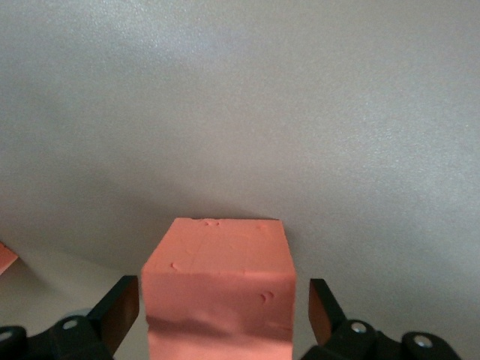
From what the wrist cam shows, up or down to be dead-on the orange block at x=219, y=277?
up
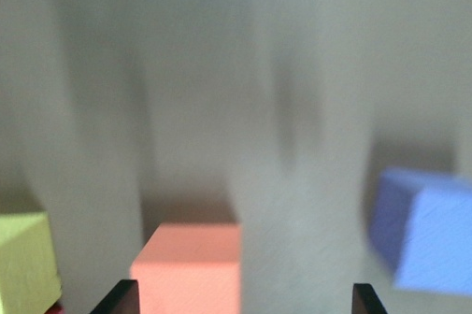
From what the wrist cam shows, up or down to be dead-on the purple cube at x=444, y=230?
up
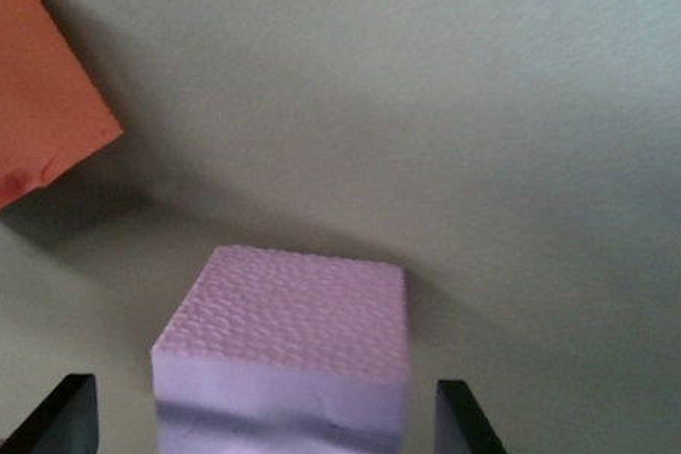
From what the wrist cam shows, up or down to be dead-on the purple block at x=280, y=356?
up
